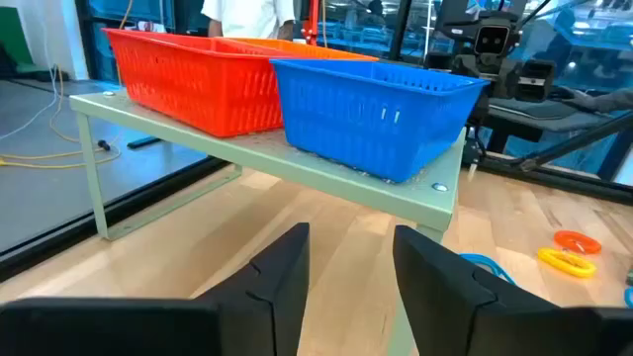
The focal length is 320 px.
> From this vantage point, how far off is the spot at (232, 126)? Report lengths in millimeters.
241
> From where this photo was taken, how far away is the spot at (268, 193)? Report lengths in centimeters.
50.6
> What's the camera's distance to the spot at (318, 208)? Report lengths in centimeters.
48.2
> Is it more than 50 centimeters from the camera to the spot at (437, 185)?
No.
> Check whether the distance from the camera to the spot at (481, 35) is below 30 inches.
Yes.
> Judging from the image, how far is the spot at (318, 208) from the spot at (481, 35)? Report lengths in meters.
0.356
